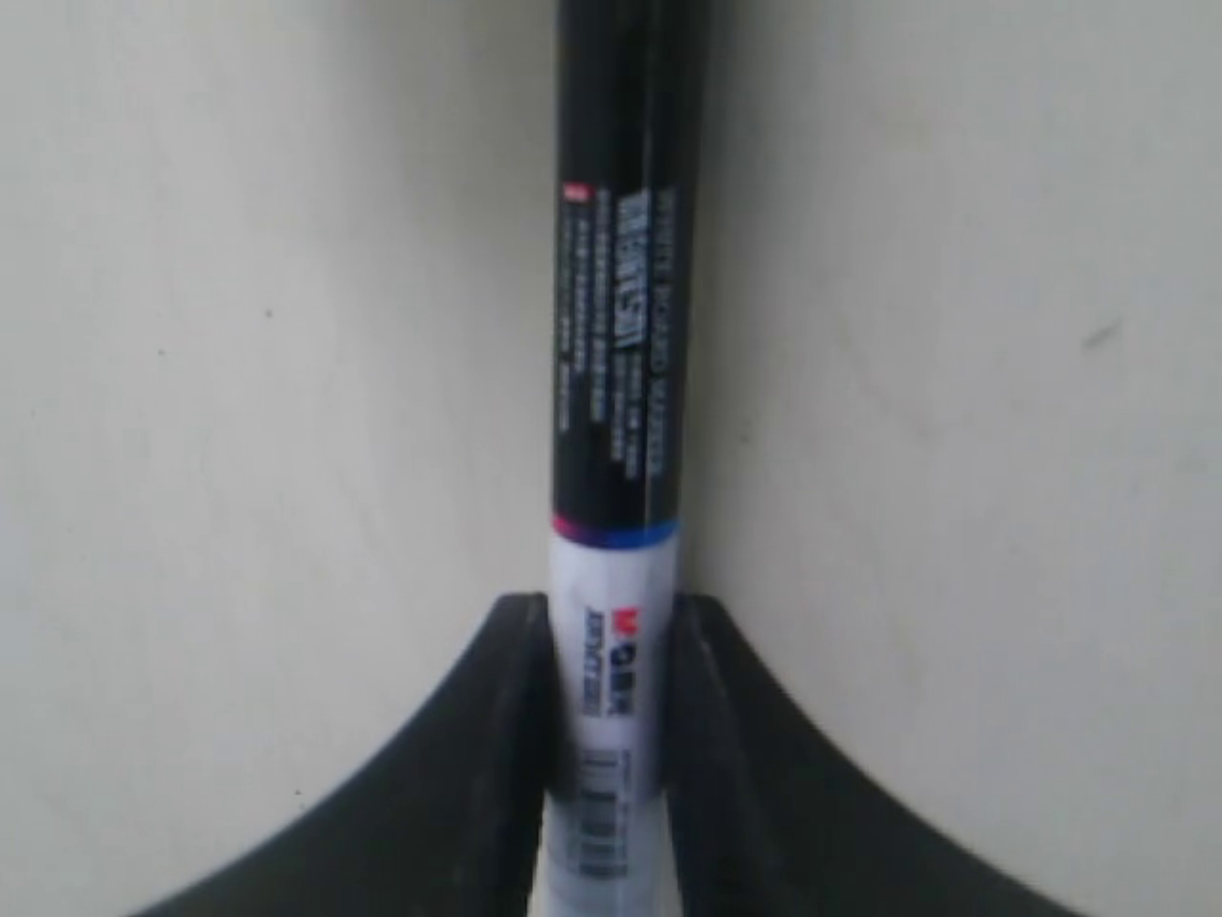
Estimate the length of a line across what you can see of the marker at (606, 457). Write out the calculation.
Real size: about 1.2 cm
Edge pixels: (554, 456), (680, 459)
Size in pixels = sqrt((680 - 554)^2 + (459 - 456)^2) = 126 px
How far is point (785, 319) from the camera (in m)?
0.104
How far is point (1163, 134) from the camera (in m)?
0.084
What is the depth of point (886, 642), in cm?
11.3
